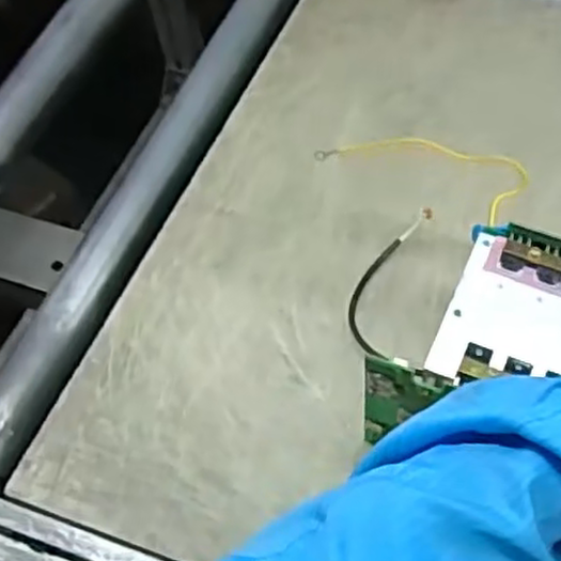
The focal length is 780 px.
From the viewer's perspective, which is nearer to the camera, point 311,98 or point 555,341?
point 555,341

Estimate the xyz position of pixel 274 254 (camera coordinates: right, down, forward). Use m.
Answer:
(-0.003, -0.019, 0.613)

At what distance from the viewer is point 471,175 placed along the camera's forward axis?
0.629 m

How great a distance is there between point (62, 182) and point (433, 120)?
0.692m

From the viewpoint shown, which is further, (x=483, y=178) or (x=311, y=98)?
(x=311, y=98)

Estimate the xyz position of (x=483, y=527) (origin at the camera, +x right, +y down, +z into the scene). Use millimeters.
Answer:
(81, 99, 298)

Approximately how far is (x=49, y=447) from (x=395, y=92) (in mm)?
402

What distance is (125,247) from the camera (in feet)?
2.117

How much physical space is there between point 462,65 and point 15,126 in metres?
0.389

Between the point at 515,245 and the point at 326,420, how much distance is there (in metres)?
0.177

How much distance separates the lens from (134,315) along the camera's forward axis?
1.942ft

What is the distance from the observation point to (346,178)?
646 mm

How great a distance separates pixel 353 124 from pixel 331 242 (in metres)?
0.121

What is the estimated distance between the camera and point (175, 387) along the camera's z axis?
1.829 ft

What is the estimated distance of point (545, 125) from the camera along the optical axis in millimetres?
652

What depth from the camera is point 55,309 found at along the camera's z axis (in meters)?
0.618

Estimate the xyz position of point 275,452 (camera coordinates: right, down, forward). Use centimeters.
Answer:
(-0.3, 11.6, 52.3)

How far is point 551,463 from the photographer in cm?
31.5

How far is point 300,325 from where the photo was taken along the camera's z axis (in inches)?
22.75

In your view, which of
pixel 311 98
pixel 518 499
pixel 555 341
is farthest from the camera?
pixel 311 98

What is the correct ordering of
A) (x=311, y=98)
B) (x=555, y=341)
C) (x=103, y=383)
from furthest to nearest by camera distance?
1. (x=311, y=98)
2. (x=103, y=383)
3. (x=555, y=341)

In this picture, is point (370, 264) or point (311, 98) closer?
point (370, 264)

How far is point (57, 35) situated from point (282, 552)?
609 millimetres
